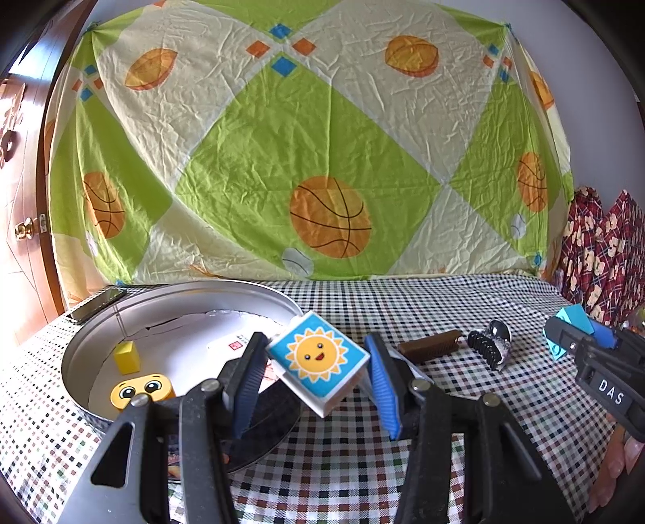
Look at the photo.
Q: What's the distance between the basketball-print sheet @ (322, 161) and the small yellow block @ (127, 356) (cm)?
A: Roughly 42.3 centimeters.
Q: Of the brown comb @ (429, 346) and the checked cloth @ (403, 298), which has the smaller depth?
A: the brown comb
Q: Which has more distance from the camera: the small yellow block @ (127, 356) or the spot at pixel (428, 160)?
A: The spot at pixel (428, 160).
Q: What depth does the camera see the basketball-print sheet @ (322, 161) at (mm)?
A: 408 millimeters or so.
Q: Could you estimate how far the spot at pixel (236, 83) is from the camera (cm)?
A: About 34.1 centimeters from the camera.
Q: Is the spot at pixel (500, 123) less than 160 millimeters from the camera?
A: no
